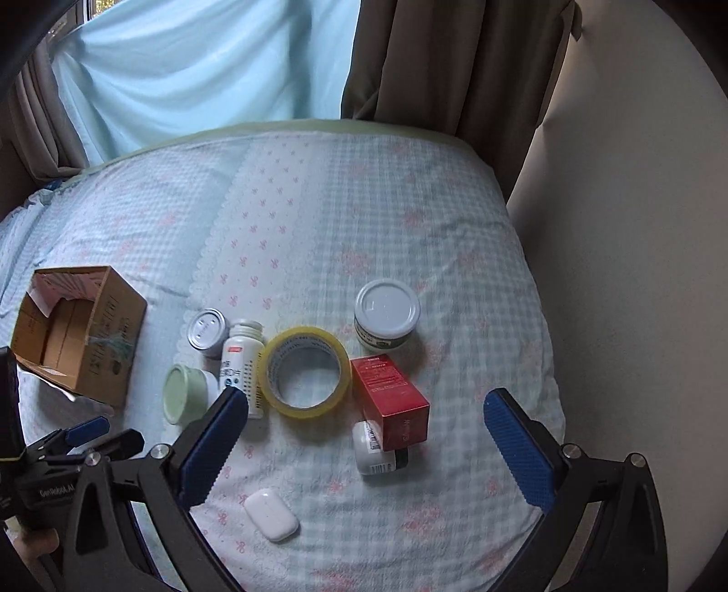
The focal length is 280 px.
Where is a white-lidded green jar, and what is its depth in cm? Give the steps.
Location: (386, 314)
Endpoints: (354, 315), (419, 315)
Span in pixels = 419 - 354 = 65 px
Real span: about 6.6 cm
Depth = focal length * real span / span in pixels = 280 * 6.6 / 65 = 28.4 cm
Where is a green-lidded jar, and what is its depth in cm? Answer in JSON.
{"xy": [184, 395], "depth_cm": 22.7}
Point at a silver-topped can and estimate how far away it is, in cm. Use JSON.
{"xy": [208, 334], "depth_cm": 27.5}
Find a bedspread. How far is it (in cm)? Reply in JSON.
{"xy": [364, 218], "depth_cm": 39.6}
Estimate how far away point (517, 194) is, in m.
0.61
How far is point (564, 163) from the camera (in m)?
0.41
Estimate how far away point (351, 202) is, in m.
0.41
